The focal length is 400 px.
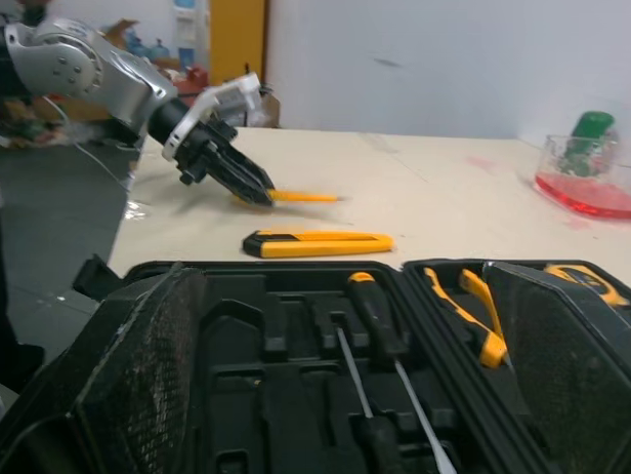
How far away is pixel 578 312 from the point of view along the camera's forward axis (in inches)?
2.66

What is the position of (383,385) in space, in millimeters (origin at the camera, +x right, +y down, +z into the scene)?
(36, 79, 216)

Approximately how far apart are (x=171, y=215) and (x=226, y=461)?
27.7 centimetres

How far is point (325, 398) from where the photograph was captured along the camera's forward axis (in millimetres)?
210

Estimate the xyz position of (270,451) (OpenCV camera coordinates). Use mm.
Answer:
(-20, 95, 177)

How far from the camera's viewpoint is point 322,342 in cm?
24.5

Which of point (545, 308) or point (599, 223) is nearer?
point (545, 308)

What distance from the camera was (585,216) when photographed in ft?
1.705

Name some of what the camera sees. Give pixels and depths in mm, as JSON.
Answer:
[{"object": "case", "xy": [301, 325], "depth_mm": 264}, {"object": "knife", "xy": [320, 243], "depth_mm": 365}]

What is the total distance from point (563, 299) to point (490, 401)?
0.157 m

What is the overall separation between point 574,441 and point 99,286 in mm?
233

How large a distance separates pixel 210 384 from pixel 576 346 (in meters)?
0.192

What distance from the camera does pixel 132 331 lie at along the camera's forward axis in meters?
0.065

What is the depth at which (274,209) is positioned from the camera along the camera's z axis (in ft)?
1.455

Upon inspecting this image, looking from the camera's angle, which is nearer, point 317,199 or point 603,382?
point 603,382

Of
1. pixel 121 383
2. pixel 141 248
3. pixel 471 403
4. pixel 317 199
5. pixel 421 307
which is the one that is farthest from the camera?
pixel 317 199

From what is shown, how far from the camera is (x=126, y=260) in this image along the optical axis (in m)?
0.329

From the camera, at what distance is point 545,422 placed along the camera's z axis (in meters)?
0.075
